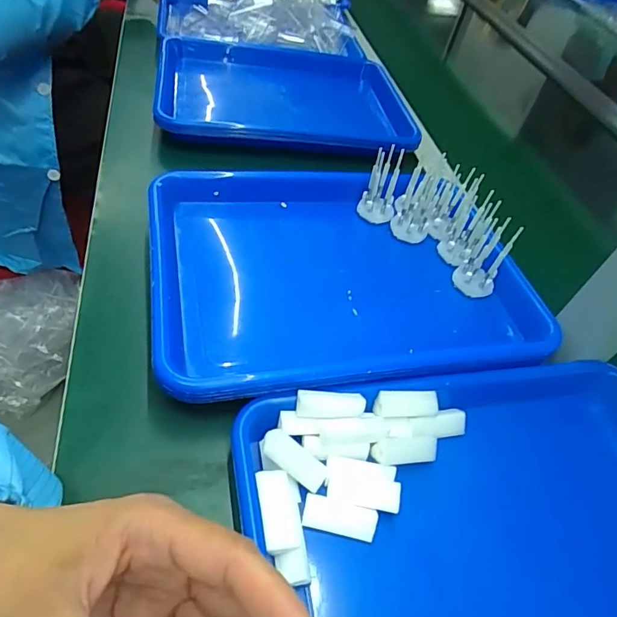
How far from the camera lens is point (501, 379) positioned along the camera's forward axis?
367mm

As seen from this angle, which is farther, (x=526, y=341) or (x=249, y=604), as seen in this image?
(x=526, y=341)

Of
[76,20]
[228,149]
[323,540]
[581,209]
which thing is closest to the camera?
[323,540]

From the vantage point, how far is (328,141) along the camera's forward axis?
1.866ft

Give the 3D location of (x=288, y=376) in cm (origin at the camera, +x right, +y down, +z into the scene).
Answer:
(-1.3, 4.7, 32.1)

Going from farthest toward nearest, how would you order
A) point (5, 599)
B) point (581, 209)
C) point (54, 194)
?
point (581, 209) → point (54, 194) → point (5, 599)

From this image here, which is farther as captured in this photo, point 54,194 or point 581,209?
point 581,209

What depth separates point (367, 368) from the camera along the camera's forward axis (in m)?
0.335

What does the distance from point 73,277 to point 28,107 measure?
14.73 inches

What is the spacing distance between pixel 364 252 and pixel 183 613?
34.3cm

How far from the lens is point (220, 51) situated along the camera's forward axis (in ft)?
2.279

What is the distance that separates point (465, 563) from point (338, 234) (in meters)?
0.309

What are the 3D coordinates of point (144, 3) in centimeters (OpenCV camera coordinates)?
(-29.7, -55.4, 85.3)

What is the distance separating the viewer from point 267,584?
152mm

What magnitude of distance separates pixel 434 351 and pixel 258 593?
0.241 meters

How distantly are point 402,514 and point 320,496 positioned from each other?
58 millimetres

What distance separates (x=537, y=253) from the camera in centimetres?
237.7

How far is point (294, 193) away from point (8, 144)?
61.2 cm

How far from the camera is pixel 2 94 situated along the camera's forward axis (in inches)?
30.93

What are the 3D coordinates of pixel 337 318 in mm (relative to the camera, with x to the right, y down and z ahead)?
(25, 9, 403)

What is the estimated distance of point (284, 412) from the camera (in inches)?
12.71

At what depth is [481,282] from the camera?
43.7 centimetres
